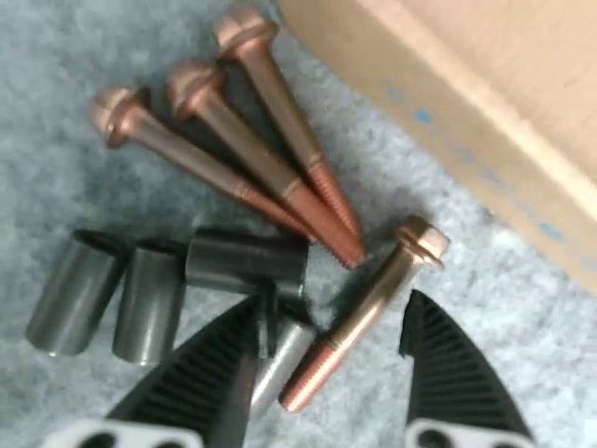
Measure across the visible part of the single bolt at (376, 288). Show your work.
True size ≈ 6.5 cm
Endpoints: (290, 377), (437, 228)
Apparent size = √((437 − 290)² + (377 − 228)²) = 209 px
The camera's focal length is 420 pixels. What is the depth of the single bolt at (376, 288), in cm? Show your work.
Distance = focal length × true size / apparent size = 420 × 6.5 / 209 = 13.1 cm
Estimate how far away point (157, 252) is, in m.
0.120
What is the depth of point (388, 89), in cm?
10.6
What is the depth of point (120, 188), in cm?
13.1
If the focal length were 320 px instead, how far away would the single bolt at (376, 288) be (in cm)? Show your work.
Distance = focal length × true size / apparent size = 320 × 6.5 / 209 = 10.0 cm
